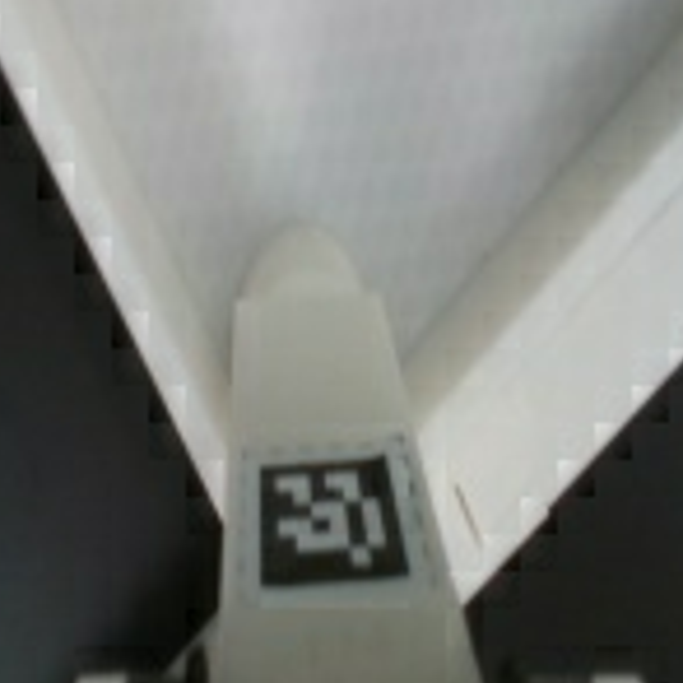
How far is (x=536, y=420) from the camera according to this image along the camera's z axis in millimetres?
170

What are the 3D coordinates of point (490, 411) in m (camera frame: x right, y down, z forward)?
(0.034, 0.009, 0.169)

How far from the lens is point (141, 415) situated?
0.191 m

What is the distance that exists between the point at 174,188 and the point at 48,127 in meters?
0.037

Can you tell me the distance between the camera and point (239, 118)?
176mm

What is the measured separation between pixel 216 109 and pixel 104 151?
0.027m

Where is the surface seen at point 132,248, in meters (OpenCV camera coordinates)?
(-0.044, -0.011, 0.154)

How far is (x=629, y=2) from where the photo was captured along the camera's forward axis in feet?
0.590

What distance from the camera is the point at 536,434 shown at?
0.171m

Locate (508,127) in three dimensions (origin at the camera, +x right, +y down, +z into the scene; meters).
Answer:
(0.041, -0.030, 0.183)

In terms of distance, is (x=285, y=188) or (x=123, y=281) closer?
(x=123, y=281)

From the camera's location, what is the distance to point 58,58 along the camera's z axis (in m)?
0.154

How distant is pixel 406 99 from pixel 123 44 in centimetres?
6.8

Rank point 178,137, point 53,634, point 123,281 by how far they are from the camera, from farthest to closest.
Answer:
point 53,634 > point 178,137 > point 123,281

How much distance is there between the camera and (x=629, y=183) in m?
0.162

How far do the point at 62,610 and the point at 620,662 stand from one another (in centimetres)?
16.0

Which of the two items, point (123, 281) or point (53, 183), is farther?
point (53, 183)

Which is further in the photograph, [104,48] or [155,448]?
[155,448]

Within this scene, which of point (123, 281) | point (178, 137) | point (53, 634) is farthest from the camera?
point (53, 634)

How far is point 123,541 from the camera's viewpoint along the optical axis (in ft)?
0.648

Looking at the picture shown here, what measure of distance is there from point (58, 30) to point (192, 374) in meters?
0.053

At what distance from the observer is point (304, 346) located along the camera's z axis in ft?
0.366
